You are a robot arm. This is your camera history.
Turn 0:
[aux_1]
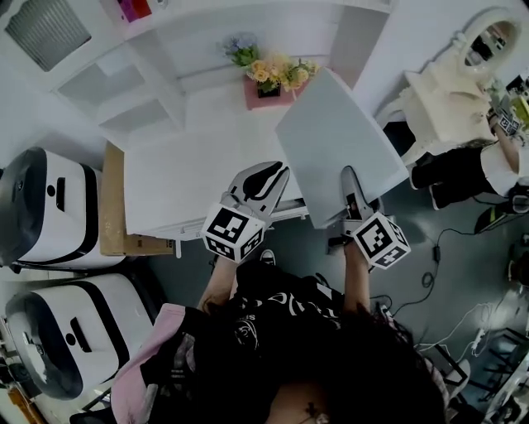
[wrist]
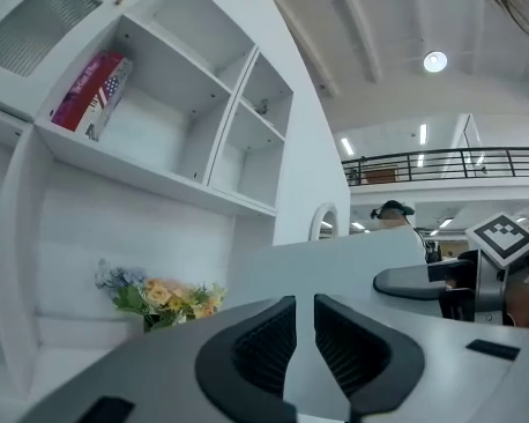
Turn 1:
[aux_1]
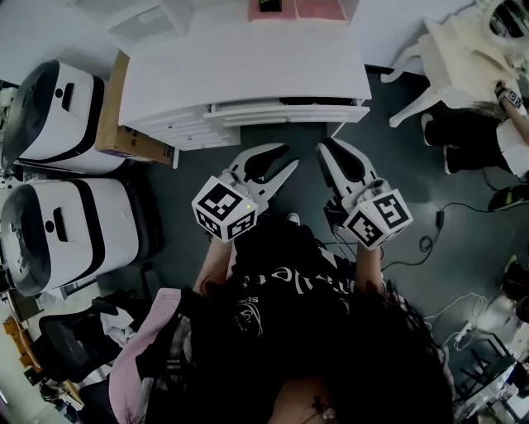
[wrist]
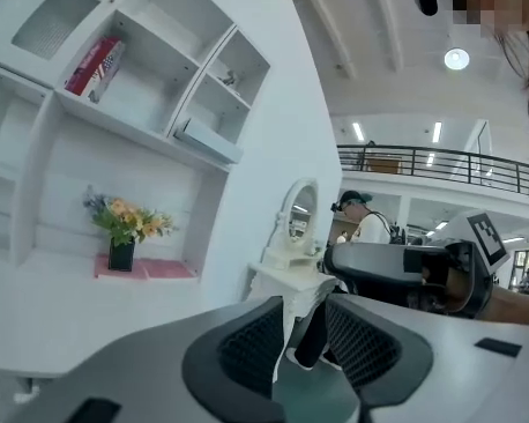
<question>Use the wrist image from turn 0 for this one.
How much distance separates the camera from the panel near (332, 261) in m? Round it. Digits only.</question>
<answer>0.2</answer>
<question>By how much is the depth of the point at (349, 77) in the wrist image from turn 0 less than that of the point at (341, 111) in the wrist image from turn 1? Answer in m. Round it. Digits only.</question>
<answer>0.8</answer>
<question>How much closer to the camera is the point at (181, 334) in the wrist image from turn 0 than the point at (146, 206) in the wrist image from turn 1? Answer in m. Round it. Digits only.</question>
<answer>0.7</answer>
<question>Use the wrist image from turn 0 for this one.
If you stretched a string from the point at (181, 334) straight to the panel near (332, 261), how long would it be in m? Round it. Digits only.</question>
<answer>0.2</answer>
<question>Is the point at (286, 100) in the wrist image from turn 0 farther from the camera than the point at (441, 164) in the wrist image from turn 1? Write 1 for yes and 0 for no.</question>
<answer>0</answer>
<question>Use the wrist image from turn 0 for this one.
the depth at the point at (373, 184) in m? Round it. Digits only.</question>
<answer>3.7</answer>
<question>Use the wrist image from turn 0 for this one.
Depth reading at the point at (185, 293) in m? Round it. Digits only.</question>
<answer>0.4</answer>
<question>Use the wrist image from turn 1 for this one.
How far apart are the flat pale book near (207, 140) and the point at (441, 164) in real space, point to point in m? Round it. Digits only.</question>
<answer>5.2</answer>
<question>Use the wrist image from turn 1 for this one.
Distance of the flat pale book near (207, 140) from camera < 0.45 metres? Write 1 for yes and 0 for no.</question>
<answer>0</answer>
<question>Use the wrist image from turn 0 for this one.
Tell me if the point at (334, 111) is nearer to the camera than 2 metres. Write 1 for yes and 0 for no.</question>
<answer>0</answer>
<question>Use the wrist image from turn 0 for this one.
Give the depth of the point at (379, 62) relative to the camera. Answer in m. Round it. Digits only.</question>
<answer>3.1</answer>
